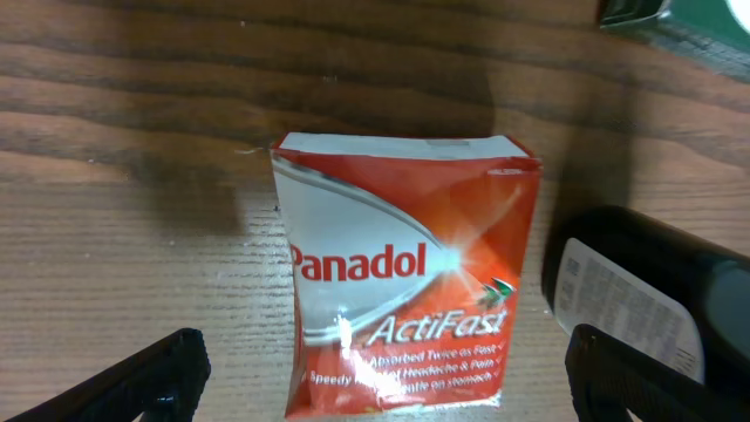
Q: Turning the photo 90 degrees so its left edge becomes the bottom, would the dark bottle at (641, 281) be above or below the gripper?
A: above
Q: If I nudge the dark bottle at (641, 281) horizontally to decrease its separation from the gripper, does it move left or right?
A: left
